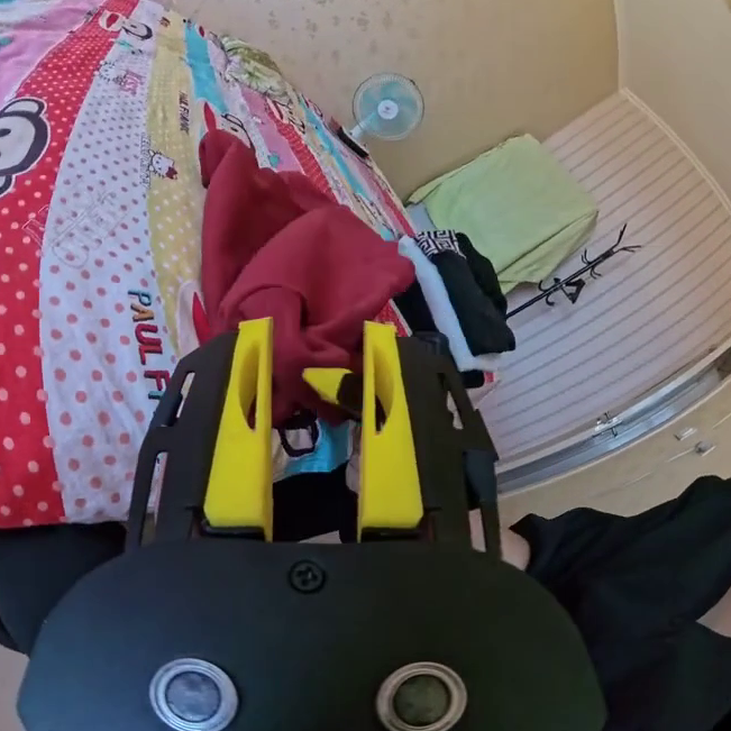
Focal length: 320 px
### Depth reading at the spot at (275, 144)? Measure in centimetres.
64.3 cm

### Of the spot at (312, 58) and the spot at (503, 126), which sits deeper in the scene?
the spot at (503, 126)

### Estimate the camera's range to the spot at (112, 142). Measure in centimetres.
24.0 cm

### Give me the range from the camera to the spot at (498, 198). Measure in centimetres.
199.6 cm

